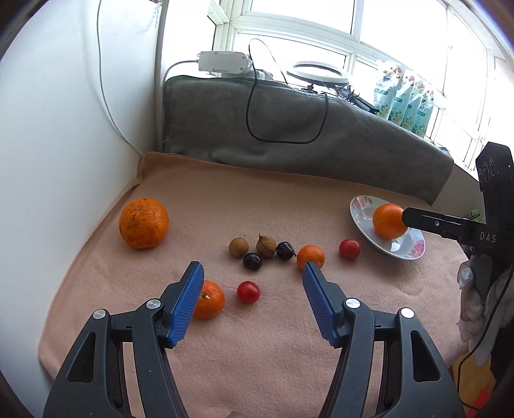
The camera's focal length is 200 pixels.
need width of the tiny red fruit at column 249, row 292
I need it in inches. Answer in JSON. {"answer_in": 1.0}
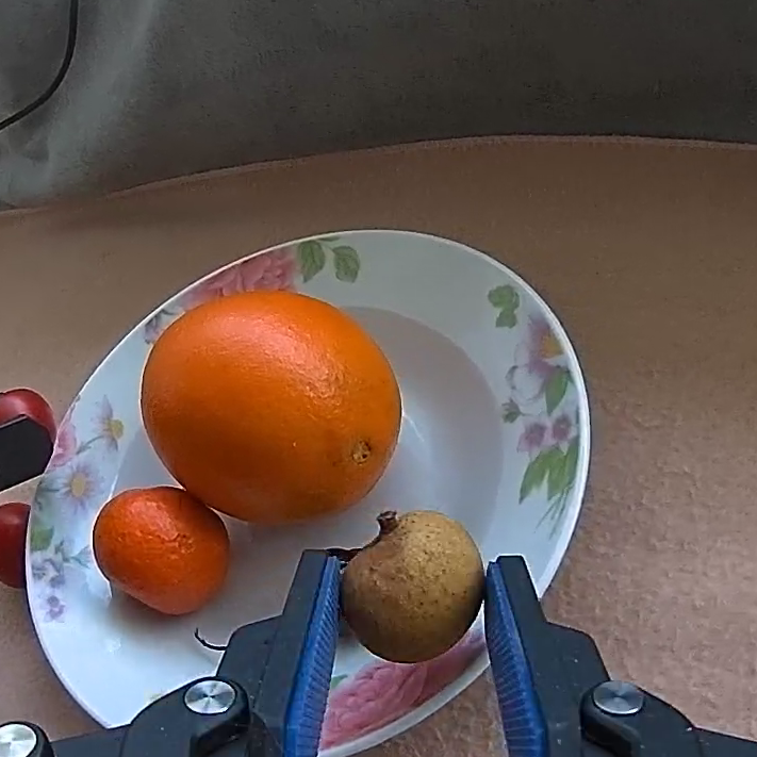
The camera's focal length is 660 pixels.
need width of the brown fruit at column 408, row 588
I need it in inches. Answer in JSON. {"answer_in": 1.0}
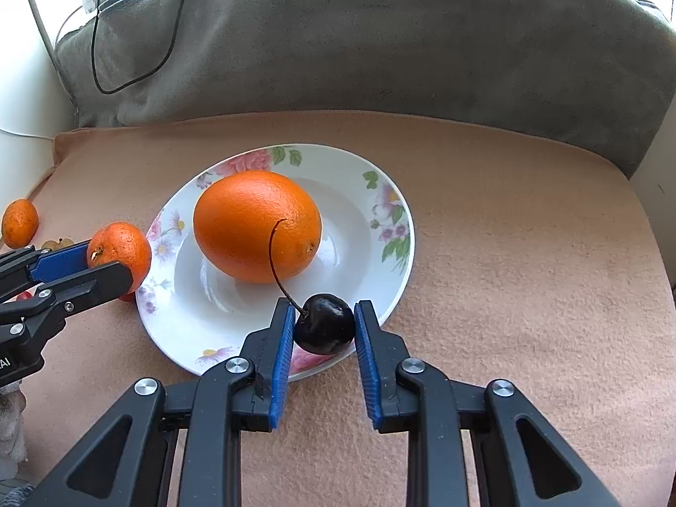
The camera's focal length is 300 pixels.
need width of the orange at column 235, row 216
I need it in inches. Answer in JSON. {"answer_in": 2.8}
